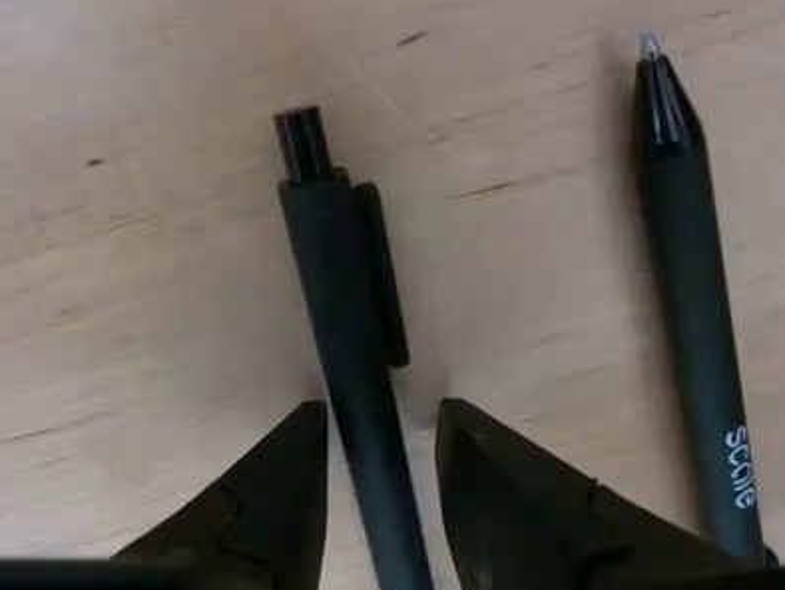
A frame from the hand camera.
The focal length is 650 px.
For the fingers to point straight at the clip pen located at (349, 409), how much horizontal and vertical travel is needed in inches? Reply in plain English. Move 0.1 in left and 0.3 in up to align with the clip pen located at (349, 409).
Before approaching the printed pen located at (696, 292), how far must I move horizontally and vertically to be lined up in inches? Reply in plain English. That's 2.0 in right and 1.0 in up.
